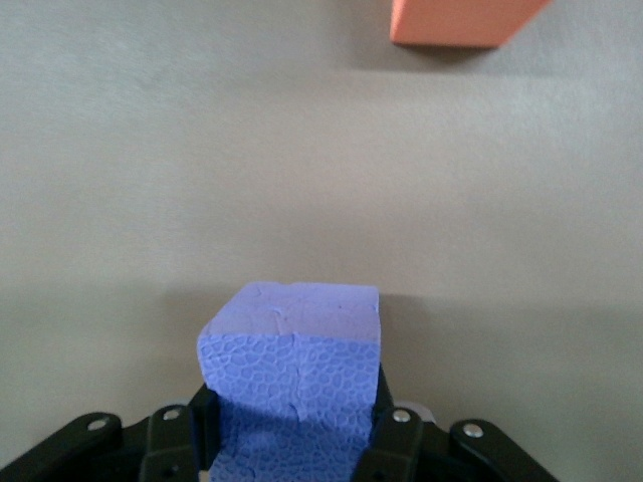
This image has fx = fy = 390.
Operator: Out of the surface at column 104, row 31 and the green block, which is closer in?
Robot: Not in view
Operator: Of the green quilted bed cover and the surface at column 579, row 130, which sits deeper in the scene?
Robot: No green quilted bed cover in this image
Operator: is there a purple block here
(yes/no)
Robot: Yes
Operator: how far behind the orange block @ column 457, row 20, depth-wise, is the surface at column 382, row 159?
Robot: 4.1 centimeters
